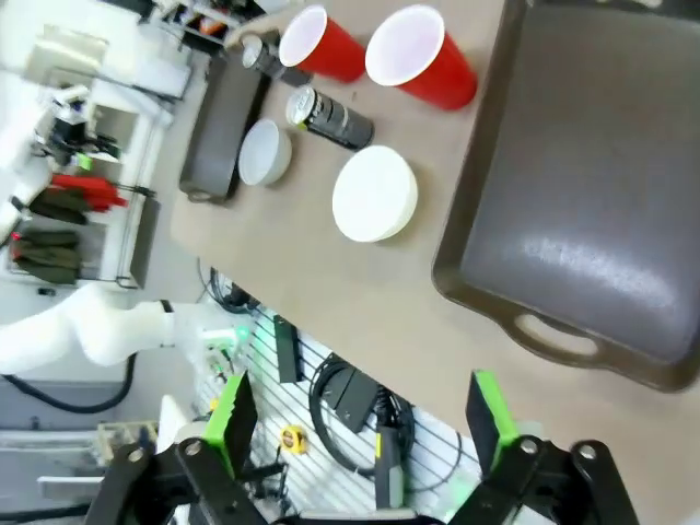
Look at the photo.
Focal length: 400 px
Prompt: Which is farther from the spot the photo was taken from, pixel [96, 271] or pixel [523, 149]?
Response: pixel [96, 271]

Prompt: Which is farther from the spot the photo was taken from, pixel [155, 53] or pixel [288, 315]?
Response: pixel [155, 53]

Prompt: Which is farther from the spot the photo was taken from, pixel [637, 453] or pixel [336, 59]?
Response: pixel [336, 59]

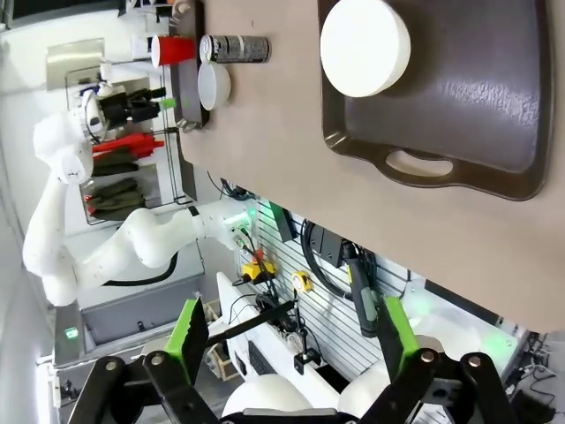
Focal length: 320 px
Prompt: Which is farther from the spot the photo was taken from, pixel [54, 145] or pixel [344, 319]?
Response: pixel [344, 319]

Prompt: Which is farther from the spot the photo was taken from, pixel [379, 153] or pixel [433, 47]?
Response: pixel [379, 153]

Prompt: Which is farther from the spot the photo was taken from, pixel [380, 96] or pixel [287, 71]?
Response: pixel [287, 71]

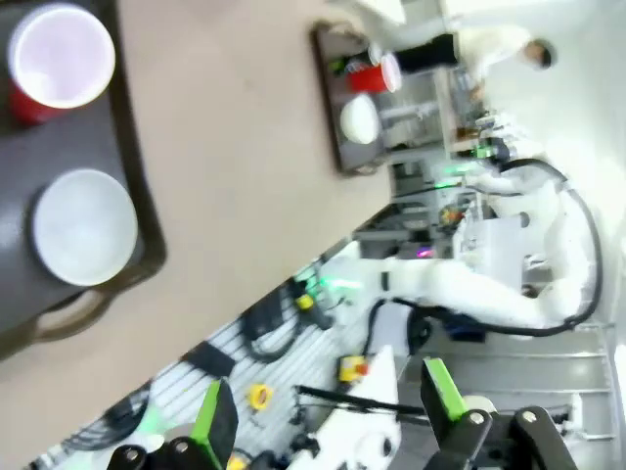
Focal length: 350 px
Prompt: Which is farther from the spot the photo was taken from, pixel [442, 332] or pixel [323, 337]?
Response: pixel [442, 332]

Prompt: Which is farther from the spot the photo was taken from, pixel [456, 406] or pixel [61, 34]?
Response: pixel [61, 34]

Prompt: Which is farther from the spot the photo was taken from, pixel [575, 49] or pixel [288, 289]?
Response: pixel [575, 49]

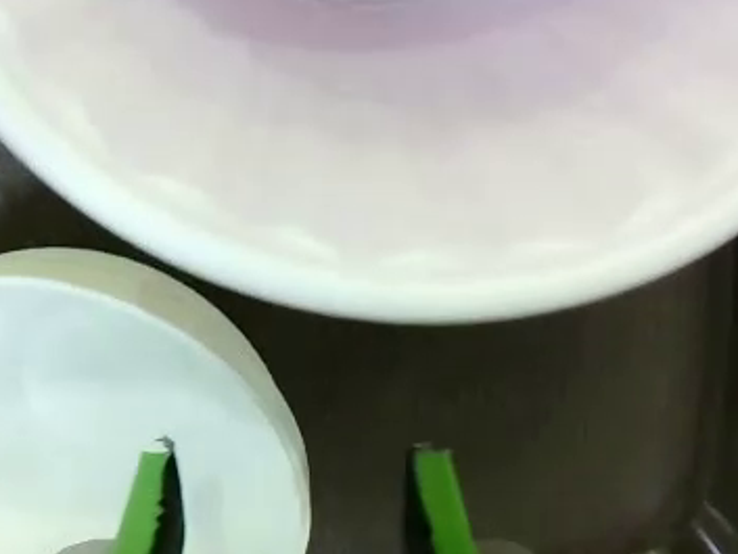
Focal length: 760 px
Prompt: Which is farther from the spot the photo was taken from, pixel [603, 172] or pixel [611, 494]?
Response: pixel [611, 494]

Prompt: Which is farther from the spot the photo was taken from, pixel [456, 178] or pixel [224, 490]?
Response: pixel [224, 490]

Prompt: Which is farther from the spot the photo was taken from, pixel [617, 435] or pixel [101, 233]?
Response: pixel [617, 435]

